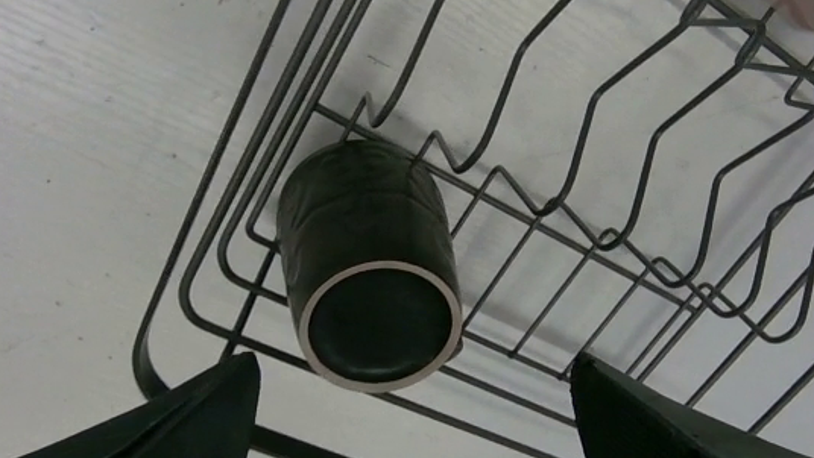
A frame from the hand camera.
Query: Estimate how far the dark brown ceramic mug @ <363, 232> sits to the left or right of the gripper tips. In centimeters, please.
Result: left: 1.4 centimetres
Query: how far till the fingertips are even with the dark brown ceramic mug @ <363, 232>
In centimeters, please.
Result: approx. 4.2 centimetres
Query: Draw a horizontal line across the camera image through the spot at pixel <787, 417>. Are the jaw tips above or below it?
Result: above
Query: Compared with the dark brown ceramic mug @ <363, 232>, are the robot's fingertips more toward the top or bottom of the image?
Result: bottom
